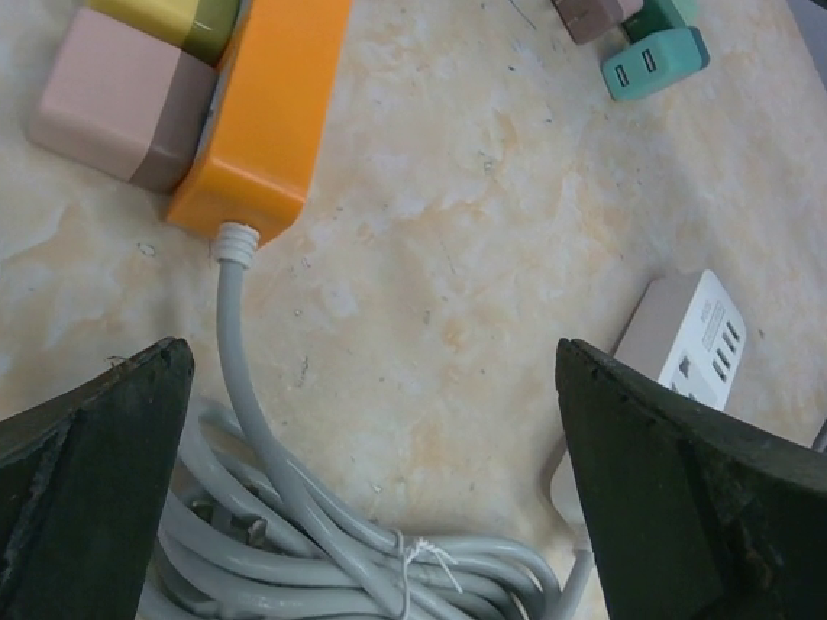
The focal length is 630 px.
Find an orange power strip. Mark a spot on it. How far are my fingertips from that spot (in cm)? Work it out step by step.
Where the fingertips would meet: pixel (370, 353), depth ≈ 14.9 cm
Orange power strip: pixel (244, 186), depth ≈ 17.7 cm
Forward = object depth − fingertip depth = 17.7 − 14.9 = 2.8 cm
Right of the fingertips ≈ -3.6 cm
Down from the fingertips ≈ -4.4 cm
Total distance = √(forward² + right² + down²) = √(2.8² + (-3.6)² + (-4.4)²) = 6.3 cm
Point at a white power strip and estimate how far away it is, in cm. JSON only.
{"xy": [682, 344], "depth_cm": 30.0}
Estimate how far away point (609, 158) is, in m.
0.357
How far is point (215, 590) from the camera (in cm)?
15.9
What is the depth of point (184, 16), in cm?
19.9
